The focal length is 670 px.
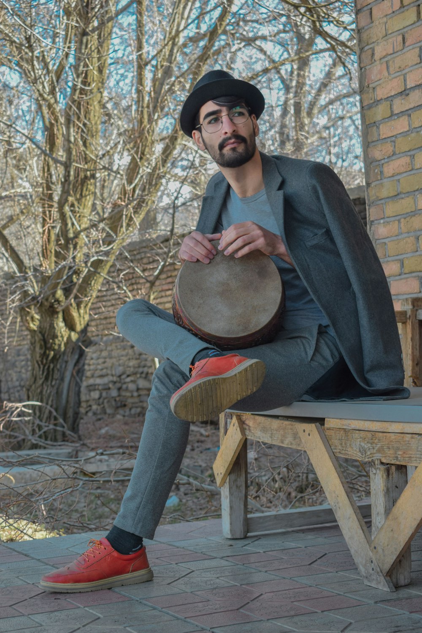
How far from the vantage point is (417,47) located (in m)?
3.38

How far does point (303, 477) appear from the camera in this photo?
5480mm

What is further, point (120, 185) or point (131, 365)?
point (131, 365)

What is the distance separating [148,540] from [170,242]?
4645 millimetres

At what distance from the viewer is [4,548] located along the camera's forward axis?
2.87 m

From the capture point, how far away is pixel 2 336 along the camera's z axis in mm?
13398

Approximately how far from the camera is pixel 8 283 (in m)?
10.7

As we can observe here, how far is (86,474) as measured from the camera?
757 cm

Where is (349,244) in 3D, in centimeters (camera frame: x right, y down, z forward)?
(48, -25, 232)

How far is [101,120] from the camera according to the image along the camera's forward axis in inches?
348

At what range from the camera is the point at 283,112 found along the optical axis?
38.3 feet

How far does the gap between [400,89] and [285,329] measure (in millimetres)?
1726

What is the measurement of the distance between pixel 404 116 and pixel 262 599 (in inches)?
99.8

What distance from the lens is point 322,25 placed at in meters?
6.94

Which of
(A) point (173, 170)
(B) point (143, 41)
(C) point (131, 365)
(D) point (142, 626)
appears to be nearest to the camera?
(D) point (142, 626)

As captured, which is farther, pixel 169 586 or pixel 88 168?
pixel 88 168

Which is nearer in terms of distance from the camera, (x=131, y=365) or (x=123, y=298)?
(x=123, y=298)

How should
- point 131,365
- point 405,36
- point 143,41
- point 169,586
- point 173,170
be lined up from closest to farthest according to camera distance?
1. point 169,586
2. point 405,36
3. point 143,41
4. point 173,170
5. point 131,365

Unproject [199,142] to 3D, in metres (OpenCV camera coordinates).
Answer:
(-0.05, -0.71, 2.74)

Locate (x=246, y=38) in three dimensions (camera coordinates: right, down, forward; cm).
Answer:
(49, -387, 936)

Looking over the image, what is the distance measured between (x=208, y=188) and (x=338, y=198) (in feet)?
2.09

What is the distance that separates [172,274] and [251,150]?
7395mm

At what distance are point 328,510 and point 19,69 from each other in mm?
5833
